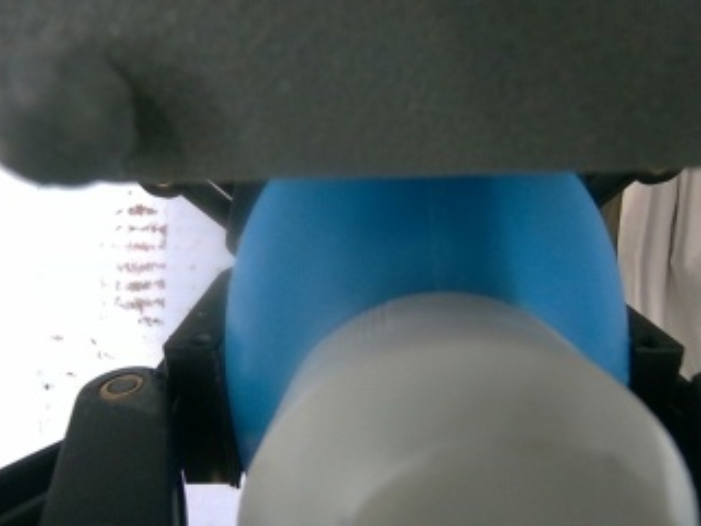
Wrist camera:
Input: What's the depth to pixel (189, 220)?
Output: About 280 mm from the camera.
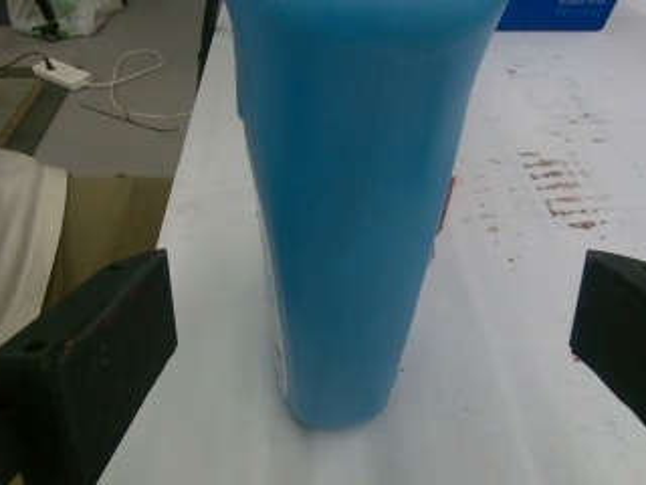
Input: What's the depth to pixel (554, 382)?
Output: About 183 mm from the camera.
